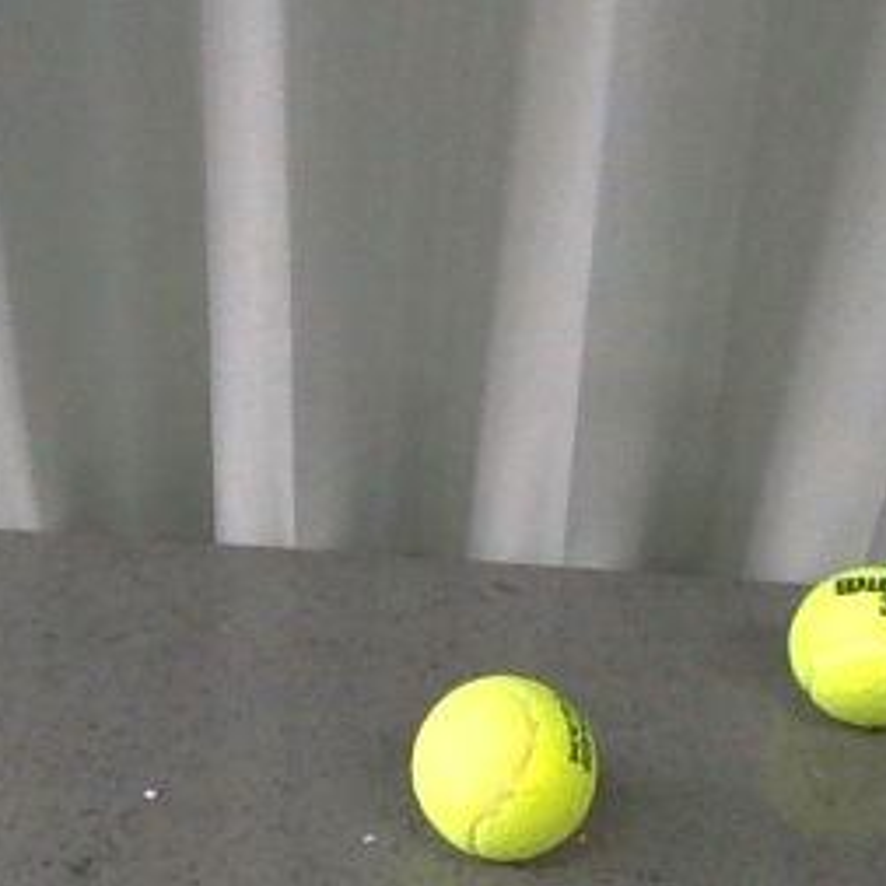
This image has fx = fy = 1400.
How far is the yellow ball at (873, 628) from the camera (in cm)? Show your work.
Real size ≈ 6.7 cm
Opposite edges: (873, 569), (873, 726)
Size in pixels = 726 - 569 = 157 px
Depth = focal length × real size / size in pixels = 1400 × 6.7 / 157 = 59.7 cm
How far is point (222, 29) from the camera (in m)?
0.583
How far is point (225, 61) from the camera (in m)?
0.590
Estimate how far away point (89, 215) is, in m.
0.657
